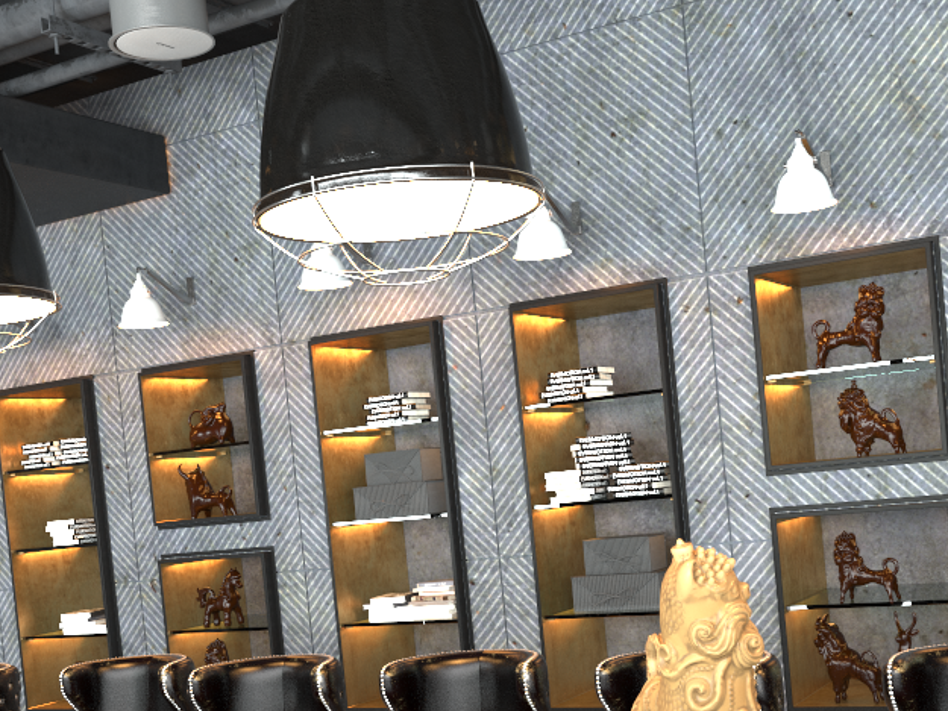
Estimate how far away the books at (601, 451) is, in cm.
600.1
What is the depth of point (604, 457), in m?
5.949
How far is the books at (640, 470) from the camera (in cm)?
593.2
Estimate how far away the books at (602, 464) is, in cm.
597.0
